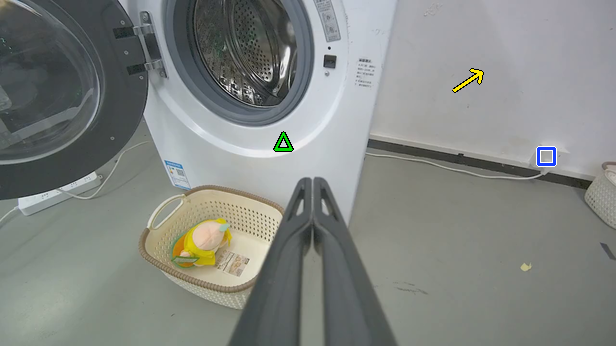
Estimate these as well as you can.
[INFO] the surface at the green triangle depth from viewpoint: 22 in
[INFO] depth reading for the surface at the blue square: 33 in
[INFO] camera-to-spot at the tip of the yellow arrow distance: 31 in
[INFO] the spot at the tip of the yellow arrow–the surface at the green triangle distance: 29 in
